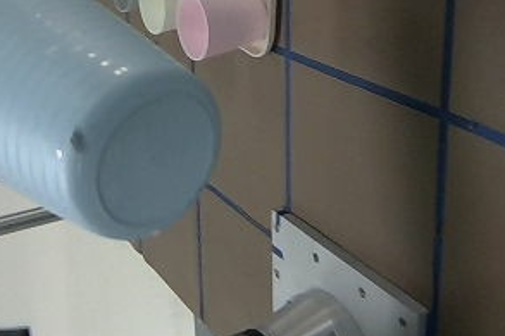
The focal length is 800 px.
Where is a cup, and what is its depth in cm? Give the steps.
Pixel: (216, 23)
Edge pixels: (178, 27), (266, 23)
Apparent size = √((266 − 178)² + (27 − 23)²) = 88 px
Actual size ≈ 10.2 cm
Depth = focal length × actual size / apparent size = 800 × 10.2 / 88 = 92.7 cm
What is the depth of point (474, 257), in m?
0.67
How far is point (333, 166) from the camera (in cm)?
83.4
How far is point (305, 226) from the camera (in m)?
0.90
